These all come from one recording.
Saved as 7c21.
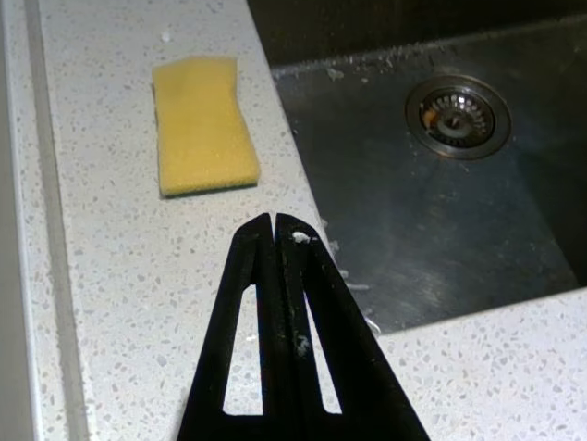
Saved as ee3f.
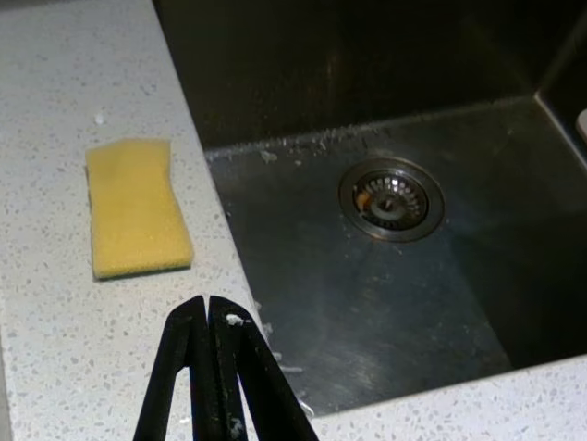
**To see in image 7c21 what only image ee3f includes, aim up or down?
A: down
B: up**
B: up

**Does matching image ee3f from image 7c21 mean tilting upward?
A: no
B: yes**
B: yes

